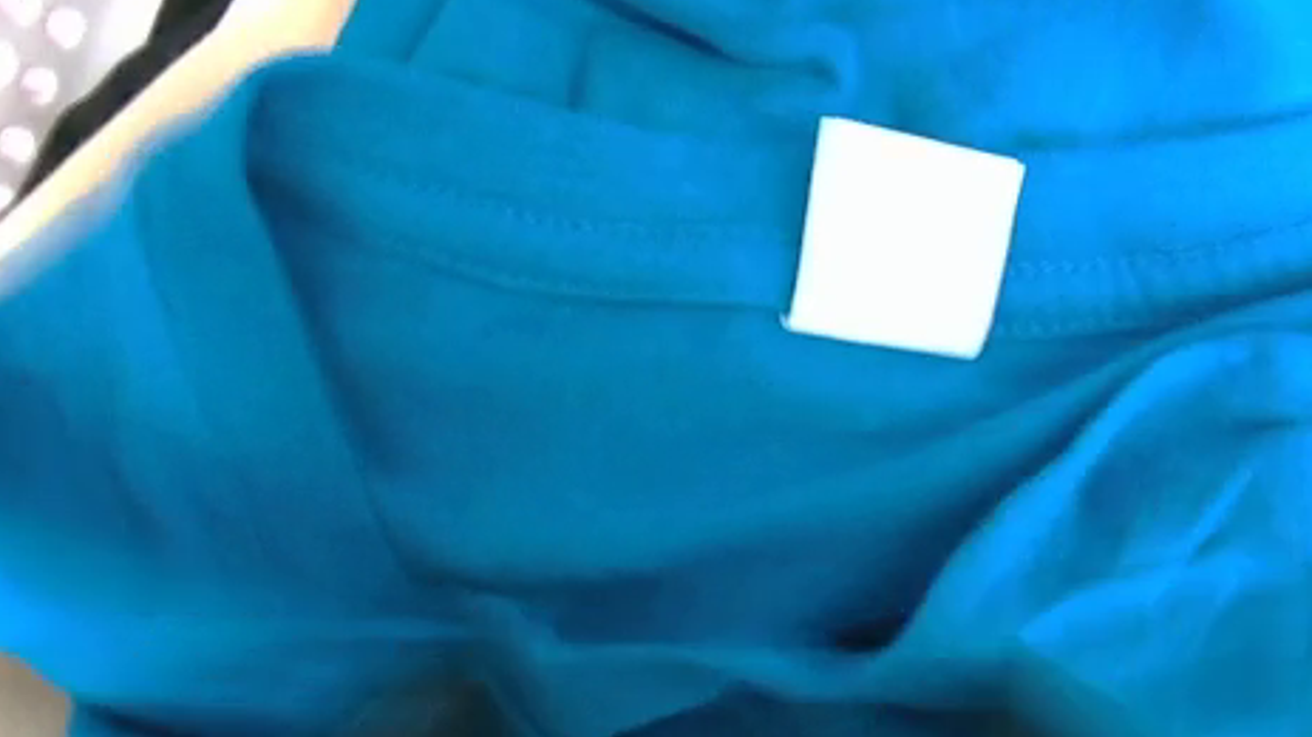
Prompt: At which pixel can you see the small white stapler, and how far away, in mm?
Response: I don't see a small white stapler.

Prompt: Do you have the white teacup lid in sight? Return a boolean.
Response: false

Prompt: teleop here, will the small white square label at (902, 239) fit between the pads at 10mm open? Return a boolean.
Response: false

Prompt: Find the deep teal-blue t-shirt and give the pixel.
Response: (687, 494)

